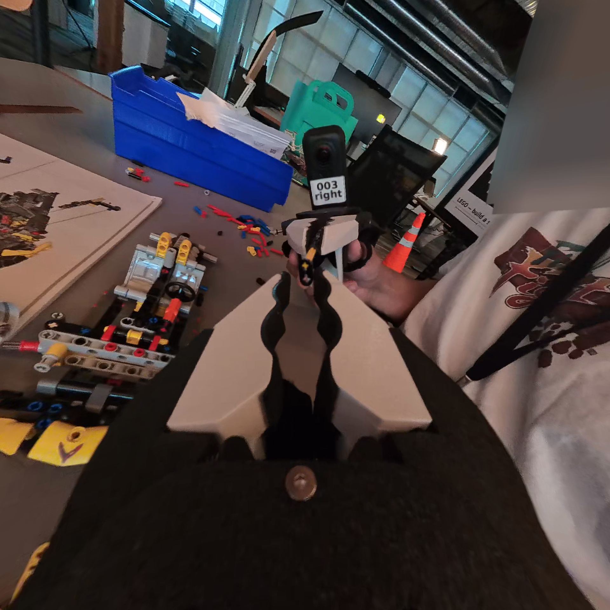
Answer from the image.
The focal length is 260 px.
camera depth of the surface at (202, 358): 83 mm.
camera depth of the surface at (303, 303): 353 mm.
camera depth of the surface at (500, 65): 3980 mm.
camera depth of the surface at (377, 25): 4761 mm.
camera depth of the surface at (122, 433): 62 mm.
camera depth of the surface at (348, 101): 1159 mm.
